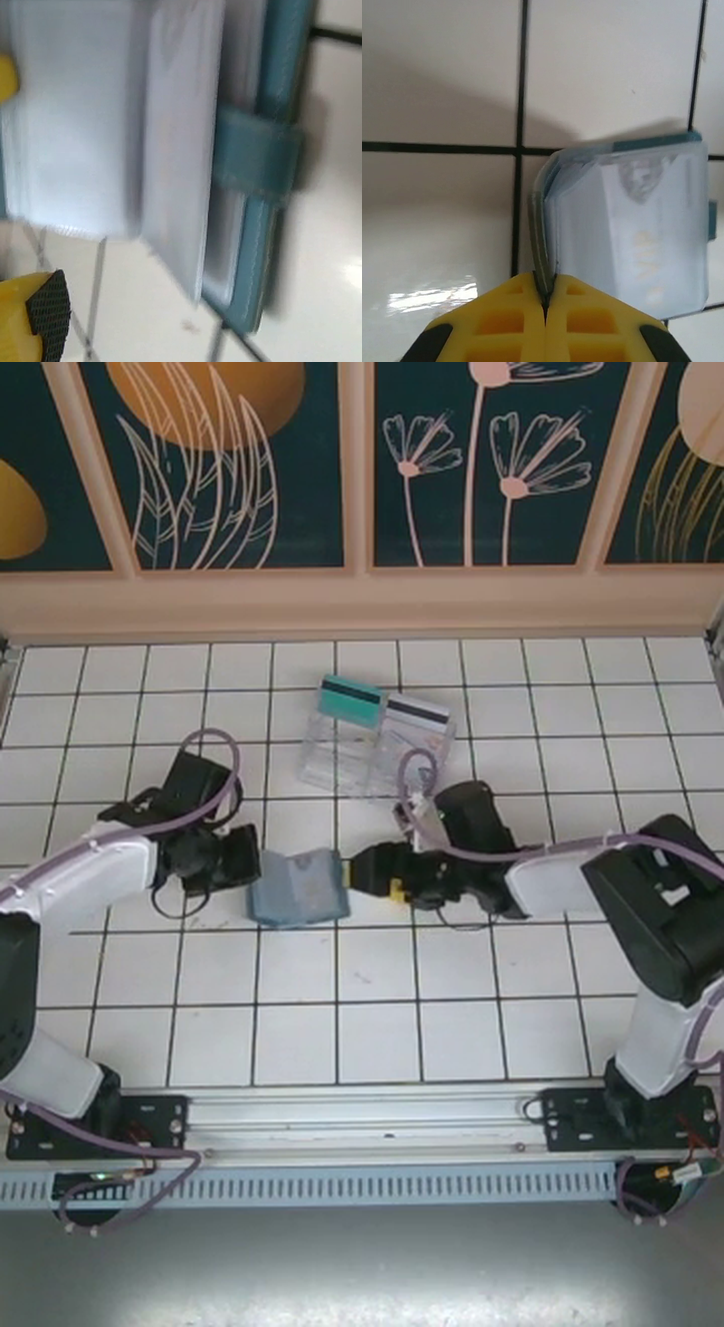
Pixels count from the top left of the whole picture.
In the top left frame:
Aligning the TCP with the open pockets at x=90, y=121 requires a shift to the left.
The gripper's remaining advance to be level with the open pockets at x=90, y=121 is 93 mm.
